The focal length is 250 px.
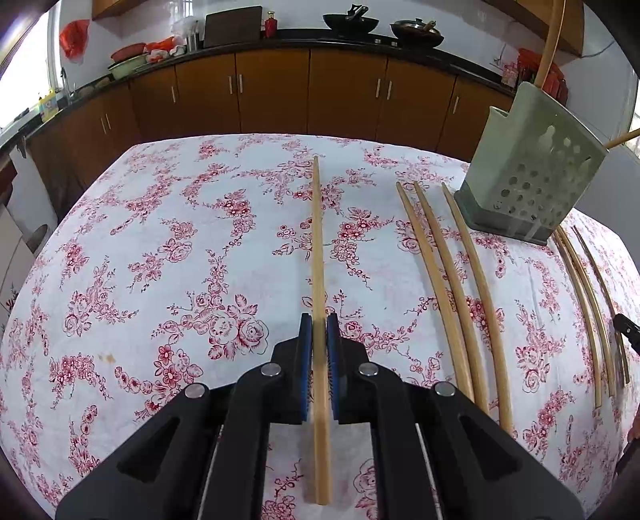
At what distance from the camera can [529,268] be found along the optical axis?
0.544 feet

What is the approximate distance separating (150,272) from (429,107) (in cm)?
138.0

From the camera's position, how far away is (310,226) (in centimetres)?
17.6

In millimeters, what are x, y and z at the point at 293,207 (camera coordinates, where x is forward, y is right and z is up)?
(188, -20, 40)

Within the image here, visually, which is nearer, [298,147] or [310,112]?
[298,147]

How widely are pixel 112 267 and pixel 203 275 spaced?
8.4cm

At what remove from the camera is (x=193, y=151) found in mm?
248

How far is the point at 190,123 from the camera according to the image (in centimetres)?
113.7

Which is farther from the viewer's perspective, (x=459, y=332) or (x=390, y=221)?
(x=390, y=221)

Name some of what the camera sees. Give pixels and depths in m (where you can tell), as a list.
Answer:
- table (159, 260): 0.148 m
- pale green perforated utensil holder (527, 159)
- wooden chopstick (317, 248): 0.159 m

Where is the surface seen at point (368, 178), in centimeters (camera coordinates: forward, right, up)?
(22.0, 4.6, 7.7)

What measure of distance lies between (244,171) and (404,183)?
155mm

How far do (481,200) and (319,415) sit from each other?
0.202 m

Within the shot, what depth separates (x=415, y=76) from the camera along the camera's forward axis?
2.959 ft

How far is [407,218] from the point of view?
19.0 cm

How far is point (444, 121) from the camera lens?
106.4cm

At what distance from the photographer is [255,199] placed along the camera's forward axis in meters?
0.193

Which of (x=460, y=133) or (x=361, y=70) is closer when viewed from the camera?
(x=361, y=70)
